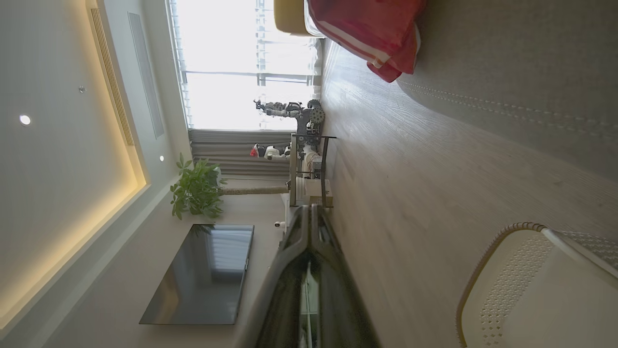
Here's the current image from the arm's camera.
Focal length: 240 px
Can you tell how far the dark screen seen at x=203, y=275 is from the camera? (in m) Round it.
About 2.46 meters.
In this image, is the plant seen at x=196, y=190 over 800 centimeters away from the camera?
No.
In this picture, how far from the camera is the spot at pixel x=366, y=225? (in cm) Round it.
Estimated at 157 centimeters.
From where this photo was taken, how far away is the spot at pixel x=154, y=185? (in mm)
Approximately 3880 millimeters.
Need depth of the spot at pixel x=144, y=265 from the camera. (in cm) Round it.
Around 277 centimeters.
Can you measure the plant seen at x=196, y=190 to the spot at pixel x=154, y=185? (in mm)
About 769 millimeters.
